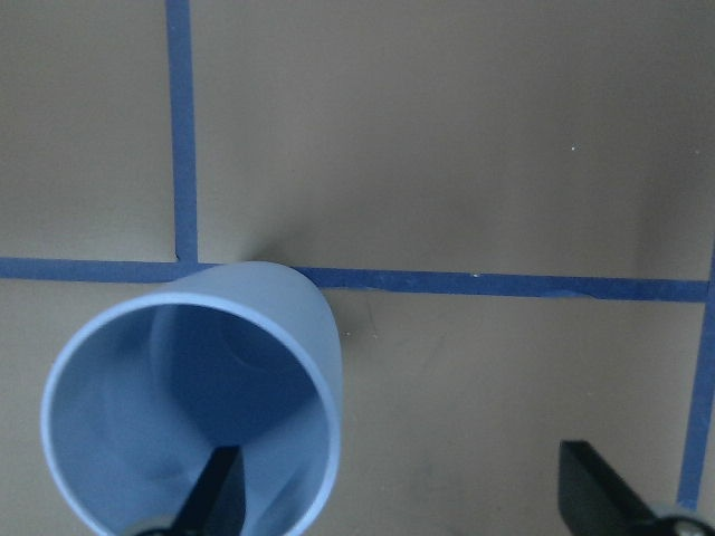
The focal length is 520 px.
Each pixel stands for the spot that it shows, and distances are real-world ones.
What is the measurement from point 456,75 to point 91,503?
195mm

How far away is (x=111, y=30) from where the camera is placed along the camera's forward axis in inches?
8.40

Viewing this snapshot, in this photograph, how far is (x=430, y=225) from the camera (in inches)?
8.76

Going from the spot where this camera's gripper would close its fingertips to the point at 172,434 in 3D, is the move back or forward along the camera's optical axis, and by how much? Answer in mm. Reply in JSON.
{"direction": "forward", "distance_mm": 21}

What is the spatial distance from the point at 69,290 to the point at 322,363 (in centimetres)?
15.9

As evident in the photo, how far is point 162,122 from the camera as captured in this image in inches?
8.63

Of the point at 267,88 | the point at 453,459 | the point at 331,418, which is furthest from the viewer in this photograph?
the point at 453,459

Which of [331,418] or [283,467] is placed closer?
[331,418]

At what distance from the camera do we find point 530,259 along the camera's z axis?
22.4 centimetres

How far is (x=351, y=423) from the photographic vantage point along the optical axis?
0.790 feet

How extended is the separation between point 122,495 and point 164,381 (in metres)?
0.049

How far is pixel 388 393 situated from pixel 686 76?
0.183 meters

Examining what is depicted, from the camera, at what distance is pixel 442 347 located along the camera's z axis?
9.14 inches

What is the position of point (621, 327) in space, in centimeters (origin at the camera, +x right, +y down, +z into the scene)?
(11.3, 2.8, 22.7)

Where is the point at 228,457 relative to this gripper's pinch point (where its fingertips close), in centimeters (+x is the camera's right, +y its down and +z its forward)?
(-4.7, -0.9, -2.3)

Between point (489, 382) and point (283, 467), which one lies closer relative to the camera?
point (283, 467)

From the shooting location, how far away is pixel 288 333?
0.128 metres

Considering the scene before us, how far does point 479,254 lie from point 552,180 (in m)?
0.043

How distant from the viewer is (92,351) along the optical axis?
14.2 cm

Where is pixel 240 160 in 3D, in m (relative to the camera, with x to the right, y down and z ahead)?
(-0.053, -0.045, 0.221)

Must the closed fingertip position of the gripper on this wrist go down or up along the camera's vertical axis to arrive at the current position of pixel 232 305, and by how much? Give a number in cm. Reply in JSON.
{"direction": "up", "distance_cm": 5.0}

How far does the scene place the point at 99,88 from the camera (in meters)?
0.218

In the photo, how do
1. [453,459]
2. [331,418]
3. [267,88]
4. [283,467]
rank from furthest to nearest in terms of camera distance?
[453,459] → [267,88] → [283,467] → [331,418]

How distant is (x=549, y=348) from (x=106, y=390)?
0.177 metres

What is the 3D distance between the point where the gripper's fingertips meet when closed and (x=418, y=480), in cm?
9.6

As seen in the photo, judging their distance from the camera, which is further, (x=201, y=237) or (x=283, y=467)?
(x=201, y=237)

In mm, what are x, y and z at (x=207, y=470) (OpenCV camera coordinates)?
(-39, 52, 129)
